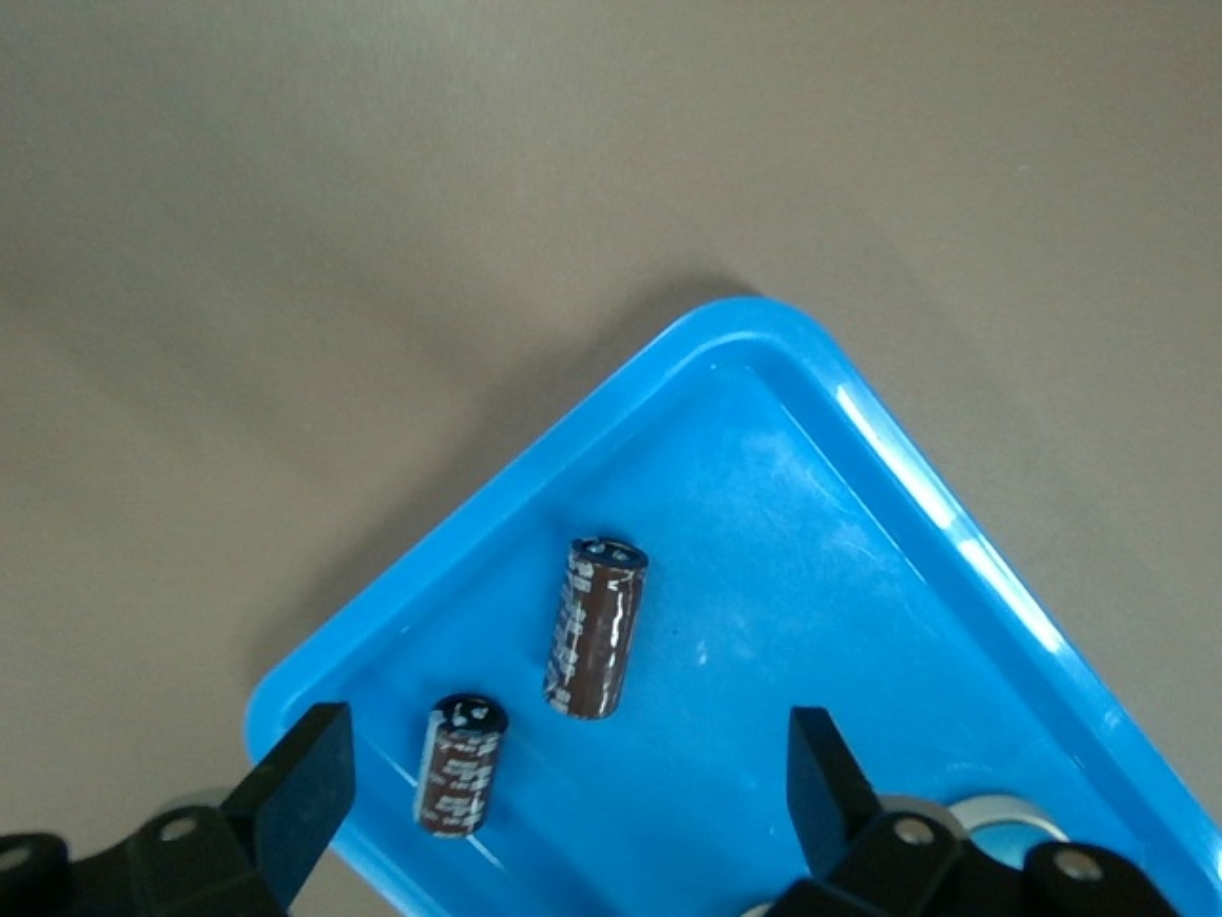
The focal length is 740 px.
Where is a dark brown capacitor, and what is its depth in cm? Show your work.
Location: (604, 577)
Edges: (576, 717), (612, 541)
Size in pixels = sqrt((612 - 576)**2 + (717 - 541)**2) = 180 px
Real size ~ 6.5 cm
Depth = focal length * real size / size in pixels = 740 * 6.5 / 180 = 26.7 cm
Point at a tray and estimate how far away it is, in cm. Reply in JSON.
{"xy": [825, 577], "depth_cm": 28.7}
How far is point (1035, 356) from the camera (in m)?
0.27
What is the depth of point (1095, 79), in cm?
24.9
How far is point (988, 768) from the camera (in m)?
0.30
